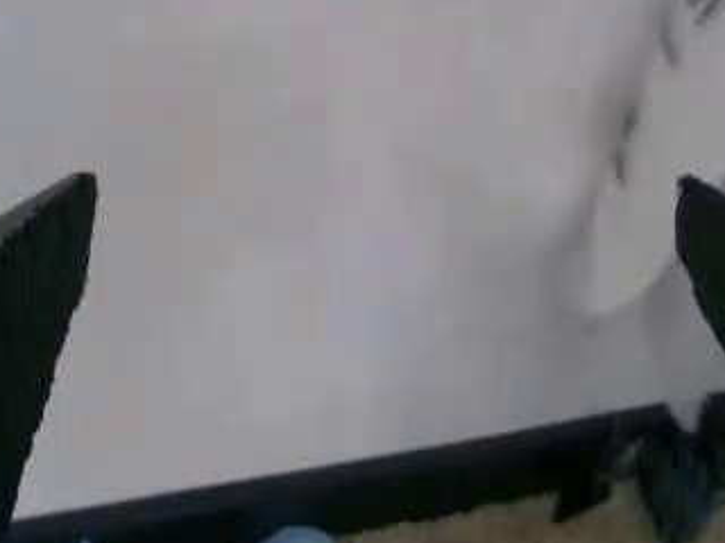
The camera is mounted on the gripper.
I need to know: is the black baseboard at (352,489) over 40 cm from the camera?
yes
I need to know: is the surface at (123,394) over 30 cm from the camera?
yes
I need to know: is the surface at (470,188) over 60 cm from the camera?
no
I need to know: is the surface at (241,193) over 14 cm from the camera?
yes
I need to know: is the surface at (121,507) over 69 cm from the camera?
no
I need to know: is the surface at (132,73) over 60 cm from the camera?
no
